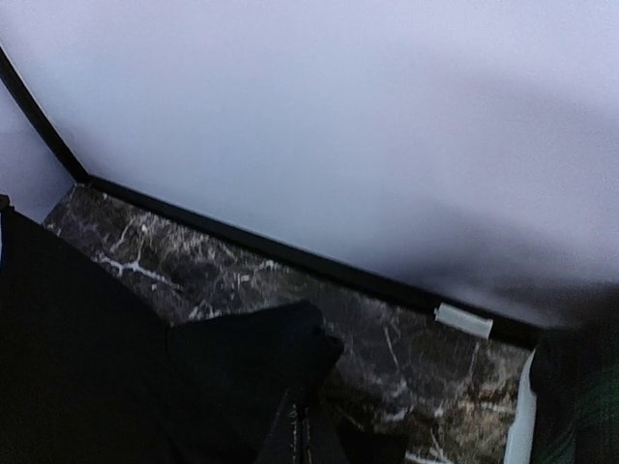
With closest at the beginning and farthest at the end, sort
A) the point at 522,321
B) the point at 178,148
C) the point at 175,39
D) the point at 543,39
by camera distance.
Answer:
the point at 543,39 < the point at 175,39 < the point at 522,321 < the point at 178,148

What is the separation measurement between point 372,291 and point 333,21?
26.2cm

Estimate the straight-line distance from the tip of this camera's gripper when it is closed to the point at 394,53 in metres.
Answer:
0.17

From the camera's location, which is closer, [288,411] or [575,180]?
[288,411]

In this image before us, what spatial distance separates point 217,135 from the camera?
0.30m

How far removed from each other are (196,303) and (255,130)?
212 mm

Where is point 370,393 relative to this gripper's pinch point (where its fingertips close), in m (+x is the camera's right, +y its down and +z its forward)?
(0.063, 0.095, 0.180)

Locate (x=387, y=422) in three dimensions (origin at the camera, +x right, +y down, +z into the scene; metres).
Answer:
(0.077, 0.168, 0.254)

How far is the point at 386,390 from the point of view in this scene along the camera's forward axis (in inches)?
10.73

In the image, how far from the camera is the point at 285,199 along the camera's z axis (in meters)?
0.33

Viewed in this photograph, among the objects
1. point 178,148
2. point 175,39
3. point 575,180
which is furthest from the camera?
point 178,148

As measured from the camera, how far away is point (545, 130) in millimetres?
144

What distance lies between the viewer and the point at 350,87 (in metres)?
0.20

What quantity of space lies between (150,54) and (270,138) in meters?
0.14

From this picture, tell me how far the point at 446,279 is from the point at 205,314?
26.1 centimetres

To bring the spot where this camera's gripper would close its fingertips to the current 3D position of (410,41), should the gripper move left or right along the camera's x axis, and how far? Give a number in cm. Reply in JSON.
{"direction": "right", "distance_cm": 5.8}

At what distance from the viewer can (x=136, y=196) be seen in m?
0.53

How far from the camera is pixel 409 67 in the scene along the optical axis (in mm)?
164

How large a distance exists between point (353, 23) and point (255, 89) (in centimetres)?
9.9

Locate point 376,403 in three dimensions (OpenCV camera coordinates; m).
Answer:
(0.068, 0.154, 0.267)

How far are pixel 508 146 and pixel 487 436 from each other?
0.791 feet

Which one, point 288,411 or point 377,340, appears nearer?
point 288,411

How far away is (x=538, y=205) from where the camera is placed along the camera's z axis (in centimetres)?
18.3

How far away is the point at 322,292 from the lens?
348mm

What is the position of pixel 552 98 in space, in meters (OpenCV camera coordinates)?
(0.132, -0.070, 0.129)

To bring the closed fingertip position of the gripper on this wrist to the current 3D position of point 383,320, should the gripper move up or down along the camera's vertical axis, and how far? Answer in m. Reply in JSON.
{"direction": "down", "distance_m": 0.035}

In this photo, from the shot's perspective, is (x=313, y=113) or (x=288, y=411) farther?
(x=313, y=113)
